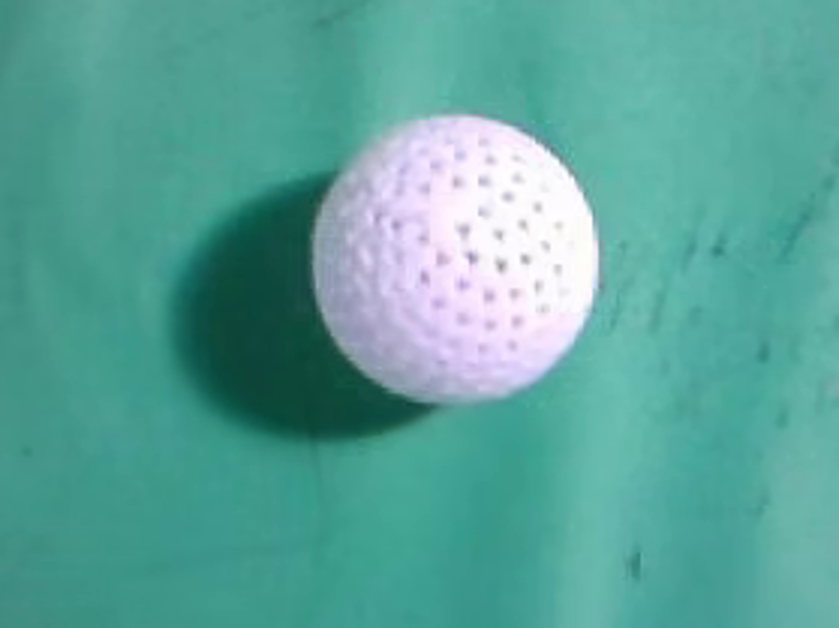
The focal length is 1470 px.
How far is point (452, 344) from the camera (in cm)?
19.5
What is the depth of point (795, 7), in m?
0.237
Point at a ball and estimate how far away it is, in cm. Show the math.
Pixel: (458, 256)
Opposite edges: (455, 115), (455, 404)
Span in pixels = 404 - 115 = 289 px
Real span ≈ 4.0 cm
Depth = focal length × real span / span in pixels = 1470 × 4.0 / 289 = 20.3 cm
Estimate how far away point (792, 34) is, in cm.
23.7
